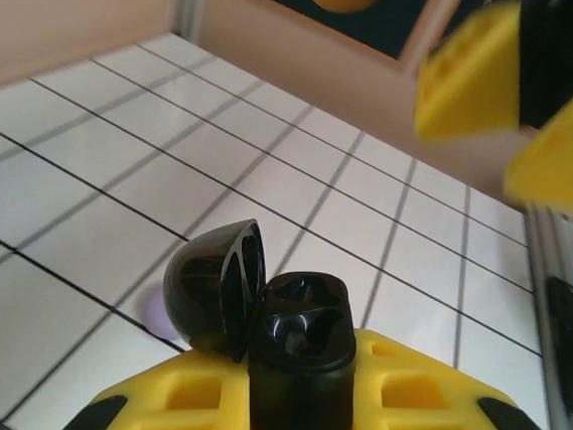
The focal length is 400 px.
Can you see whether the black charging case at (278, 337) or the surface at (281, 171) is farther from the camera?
the surface at (281, 171)
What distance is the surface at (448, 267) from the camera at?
approx. 0.497m
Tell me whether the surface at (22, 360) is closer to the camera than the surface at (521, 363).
yes
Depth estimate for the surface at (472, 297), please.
approx. 0.471m
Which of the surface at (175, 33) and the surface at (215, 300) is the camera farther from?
the surface at (175, 33)
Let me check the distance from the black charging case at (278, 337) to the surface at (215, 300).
approx. 0.018m
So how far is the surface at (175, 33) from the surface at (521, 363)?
approx. 0.784m
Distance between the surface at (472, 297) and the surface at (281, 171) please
approx. 0.285m
